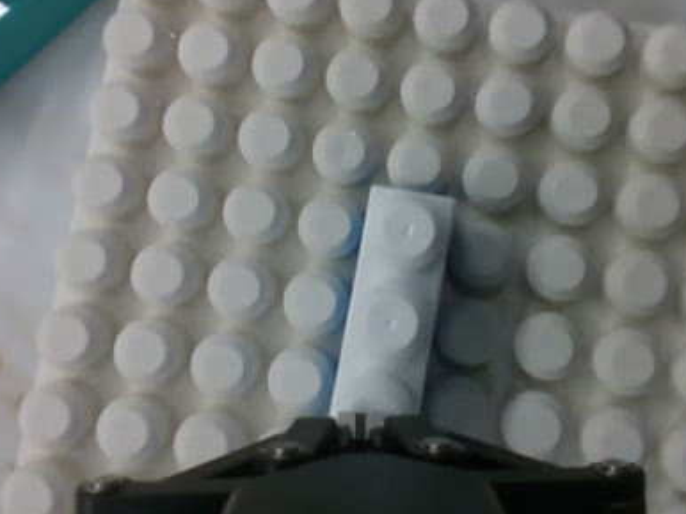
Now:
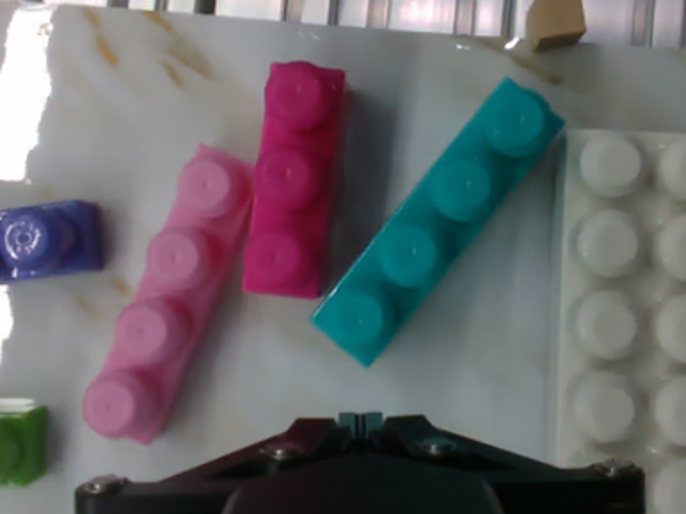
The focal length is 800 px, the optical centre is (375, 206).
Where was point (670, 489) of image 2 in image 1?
[145, 263]
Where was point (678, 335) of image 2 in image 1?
[177, 124]
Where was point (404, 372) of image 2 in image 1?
out of view
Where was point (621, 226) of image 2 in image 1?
[141, 18]
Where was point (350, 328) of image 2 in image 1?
out of view
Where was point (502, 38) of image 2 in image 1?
out of view
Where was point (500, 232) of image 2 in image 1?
[80, 36]
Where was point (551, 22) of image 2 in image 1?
out of view
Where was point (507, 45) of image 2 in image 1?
out of view
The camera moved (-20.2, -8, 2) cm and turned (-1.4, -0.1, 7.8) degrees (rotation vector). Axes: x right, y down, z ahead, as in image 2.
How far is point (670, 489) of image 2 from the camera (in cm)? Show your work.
Match in image 1: (145, 263)
Lens distortion: small
Corrected for the turn = (145, 263) rotated by (1.4, 0.1, -7.8) degrees = (155, 274)
Parallax in x = 155 - 670 = -515 px
Pixels from centre = 155 - 375 = -220 px
Depth = (focal length · move right - pixels from centre · move ahead) / parallax = (800 · (-20.2) - (-220) · 2) / (-515) = (-16160 - (-440)) / (-515) = -15720 / (-515) = 30.5 cm
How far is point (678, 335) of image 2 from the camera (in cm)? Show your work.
Match in image 1: (177, 124)
Lens distortion: small
Corrected for the turn = (177, 124) rotated by (1.4, 0.1, -7.8) degrees = (167, 132)
Parallax in x = 167 - 678 = -511 px
Pixels from centre = 167 - 375 = -208 px
Depth = (focal length · move right - pixels from centre · move ahead) / parallax = (800 · (-20.2) - (-208) · 2) / (-511) = (-16160 - (-416)) / (-511) = -15744 / (-511) = 30.8 cm
